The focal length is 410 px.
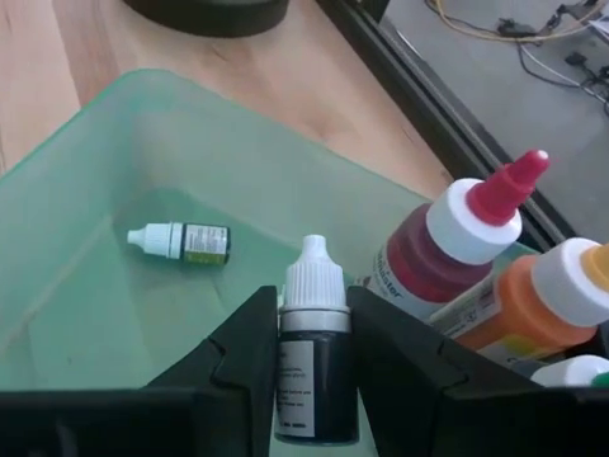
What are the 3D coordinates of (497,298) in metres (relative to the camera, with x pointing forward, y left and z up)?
(0.157, -0.071, -0.026)

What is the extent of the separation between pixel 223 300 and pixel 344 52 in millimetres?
251

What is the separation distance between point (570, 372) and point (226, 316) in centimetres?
13.3

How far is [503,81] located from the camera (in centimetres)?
211.8

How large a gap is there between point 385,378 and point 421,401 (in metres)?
0.01

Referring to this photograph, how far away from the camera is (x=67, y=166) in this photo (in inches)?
6.07

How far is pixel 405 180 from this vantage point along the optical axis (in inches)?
11.17

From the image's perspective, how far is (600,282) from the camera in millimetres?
134

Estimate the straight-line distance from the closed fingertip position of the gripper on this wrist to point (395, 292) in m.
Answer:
0.07

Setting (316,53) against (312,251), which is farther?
(316,53)

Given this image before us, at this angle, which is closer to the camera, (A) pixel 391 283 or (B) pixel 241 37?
(A) pixel 391 283

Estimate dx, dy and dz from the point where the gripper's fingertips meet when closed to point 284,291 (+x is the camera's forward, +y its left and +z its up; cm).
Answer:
(-0.7, 0.7, 0.4)

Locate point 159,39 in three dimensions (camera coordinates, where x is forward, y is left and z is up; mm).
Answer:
(294, 107, 138)

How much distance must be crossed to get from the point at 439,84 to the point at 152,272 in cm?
201.0

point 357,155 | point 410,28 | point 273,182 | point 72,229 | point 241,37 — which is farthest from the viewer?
point 410,28

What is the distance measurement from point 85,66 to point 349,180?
19.9 centimetres

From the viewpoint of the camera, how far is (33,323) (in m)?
0.17

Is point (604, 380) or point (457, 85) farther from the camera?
point (457, 85)

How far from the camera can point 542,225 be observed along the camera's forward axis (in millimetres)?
269

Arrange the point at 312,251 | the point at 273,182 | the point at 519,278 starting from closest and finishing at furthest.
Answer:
the point at 312,251
the point at 519,278
the point at 273,182

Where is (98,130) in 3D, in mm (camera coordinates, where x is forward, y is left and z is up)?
(163, 85, 40)

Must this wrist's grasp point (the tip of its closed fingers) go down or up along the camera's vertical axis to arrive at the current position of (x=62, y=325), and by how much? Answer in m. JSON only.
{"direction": "down", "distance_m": 0.023}

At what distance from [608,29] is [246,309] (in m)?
3.11

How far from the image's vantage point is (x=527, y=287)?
15.0 cm

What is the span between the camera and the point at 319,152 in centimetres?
18.0

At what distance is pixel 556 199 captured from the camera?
1697 mm

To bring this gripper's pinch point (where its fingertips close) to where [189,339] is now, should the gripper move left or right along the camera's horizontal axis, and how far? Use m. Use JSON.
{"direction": "left", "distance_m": 0.054}
